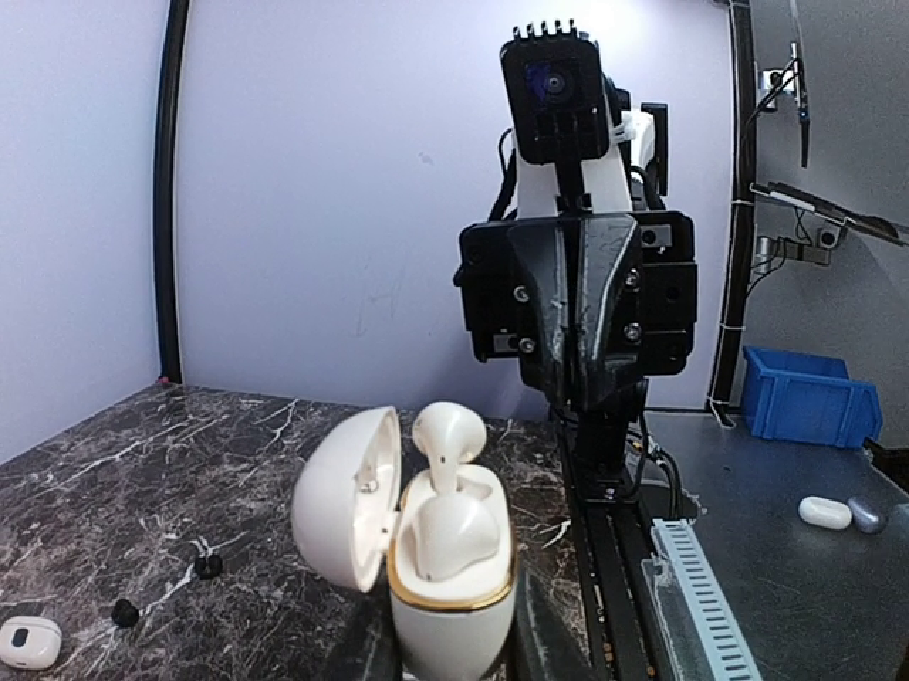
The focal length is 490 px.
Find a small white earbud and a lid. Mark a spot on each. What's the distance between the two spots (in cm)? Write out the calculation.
Small white earbud: pixel (456, 531), depth ≈ 7.4 cm
Lid: pixel (348, 485), depth ≈ 7.7 cm
Difference across the image ≈ 1.9 cm
Depth difference = 7.7 - 7.4 = 0.3 cm
Total distance = √(difference across the image² + depth difference²) = √(1.9² + 0.3²) = 1.9 cm
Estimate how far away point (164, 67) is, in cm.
72.5
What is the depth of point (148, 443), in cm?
56.7
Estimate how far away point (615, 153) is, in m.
0.19
